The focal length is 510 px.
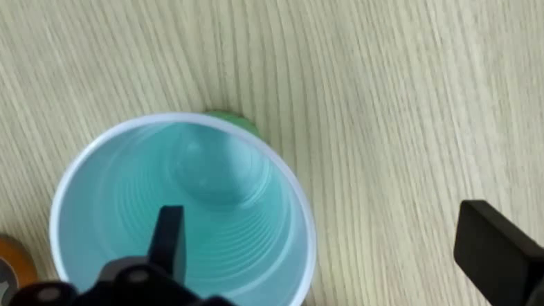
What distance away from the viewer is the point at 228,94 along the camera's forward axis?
0.911 ft

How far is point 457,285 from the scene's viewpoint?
0.300 m

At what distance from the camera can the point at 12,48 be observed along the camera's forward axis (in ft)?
0.894

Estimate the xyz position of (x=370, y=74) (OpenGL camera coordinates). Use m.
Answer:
(0.051, 0.041, -0.275)

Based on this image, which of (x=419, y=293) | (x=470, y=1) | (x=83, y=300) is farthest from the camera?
(x=419, y=293)

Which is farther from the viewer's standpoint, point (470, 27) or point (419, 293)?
point (419, 293)

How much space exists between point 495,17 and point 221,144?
15.3cm

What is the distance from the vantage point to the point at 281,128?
11.12 inches

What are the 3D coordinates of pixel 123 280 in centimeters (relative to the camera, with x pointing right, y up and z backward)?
(-3.3, -2.9, -11.0)

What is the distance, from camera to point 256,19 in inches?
10.59

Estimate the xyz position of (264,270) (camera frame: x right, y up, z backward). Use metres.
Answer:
(-0.004, -0.052, -0.222)

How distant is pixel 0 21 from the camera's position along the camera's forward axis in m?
0.270

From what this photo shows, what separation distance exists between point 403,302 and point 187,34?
0.197 meters

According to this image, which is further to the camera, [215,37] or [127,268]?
[215,37]

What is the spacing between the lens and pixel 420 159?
285 millimetres

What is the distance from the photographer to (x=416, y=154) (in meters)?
0.284

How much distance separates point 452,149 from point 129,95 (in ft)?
0.585

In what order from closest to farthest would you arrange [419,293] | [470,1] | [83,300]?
[83,300], [470,1], [419,293]

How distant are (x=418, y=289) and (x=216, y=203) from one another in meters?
0.127

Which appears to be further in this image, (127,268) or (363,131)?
(363,131)

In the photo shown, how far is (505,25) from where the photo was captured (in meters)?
0.270

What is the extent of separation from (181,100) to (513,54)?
0.568 ft

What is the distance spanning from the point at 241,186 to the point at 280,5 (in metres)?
0.099
